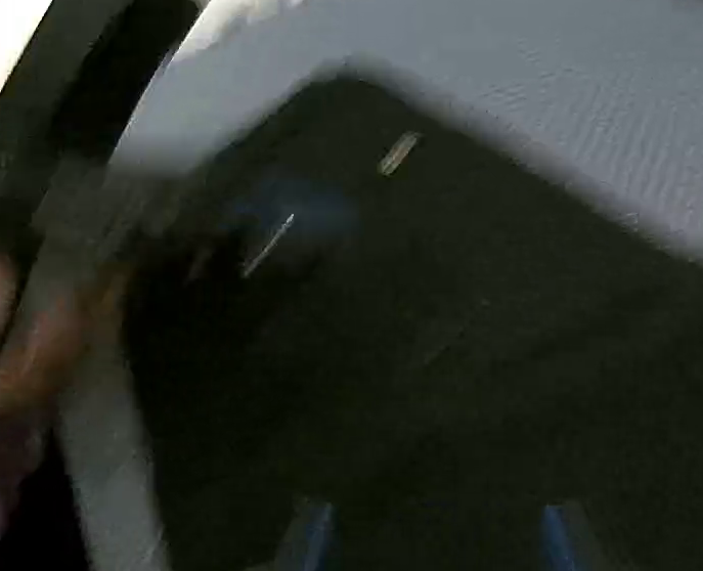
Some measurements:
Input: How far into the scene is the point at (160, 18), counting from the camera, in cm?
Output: Around 22.7 cm
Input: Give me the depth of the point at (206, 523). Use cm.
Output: Around 21.5 cm
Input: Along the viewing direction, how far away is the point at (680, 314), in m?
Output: Around 0.204 m
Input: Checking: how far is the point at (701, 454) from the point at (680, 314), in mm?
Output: Around 57 mm
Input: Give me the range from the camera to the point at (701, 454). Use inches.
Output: Around 6.6 in
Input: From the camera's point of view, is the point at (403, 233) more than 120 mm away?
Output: Yep
